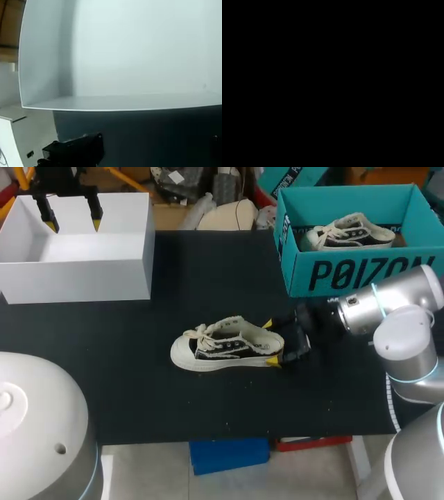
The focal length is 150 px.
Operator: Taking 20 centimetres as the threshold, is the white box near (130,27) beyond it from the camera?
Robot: yes
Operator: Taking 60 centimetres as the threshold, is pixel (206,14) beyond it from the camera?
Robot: no
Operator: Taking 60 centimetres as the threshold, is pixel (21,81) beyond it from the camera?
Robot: no
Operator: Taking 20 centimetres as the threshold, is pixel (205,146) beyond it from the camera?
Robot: yes
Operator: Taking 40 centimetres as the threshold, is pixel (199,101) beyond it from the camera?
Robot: no
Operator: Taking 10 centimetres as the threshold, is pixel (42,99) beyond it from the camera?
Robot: yes
